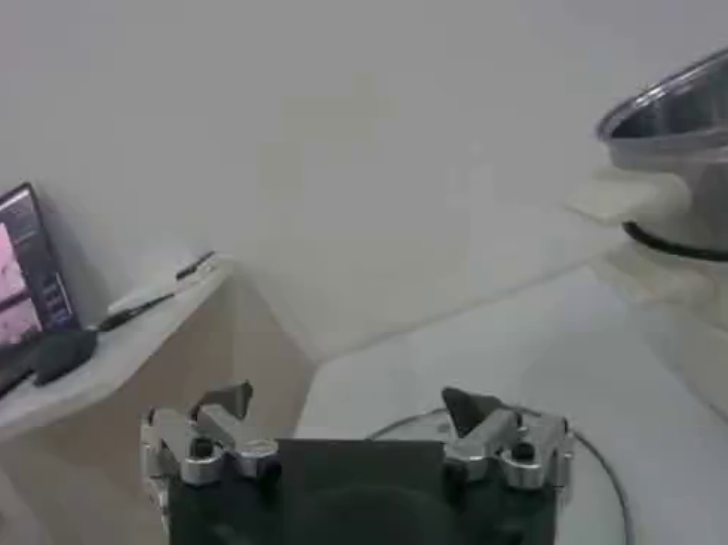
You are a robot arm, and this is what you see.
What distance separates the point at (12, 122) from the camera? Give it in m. Roughly 0.702 meters.
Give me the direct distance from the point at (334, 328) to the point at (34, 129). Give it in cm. The distance is about 54.9 centimeters.
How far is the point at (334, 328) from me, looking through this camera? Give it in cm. Somewhere near 75.2 centimeters.
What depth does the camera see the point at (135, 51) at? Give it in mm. About 656 millimeters.
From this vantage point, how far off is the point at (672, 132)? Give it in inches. Its depth is about 16.0 inches.
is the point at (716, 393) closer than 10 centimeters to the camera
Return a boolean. false
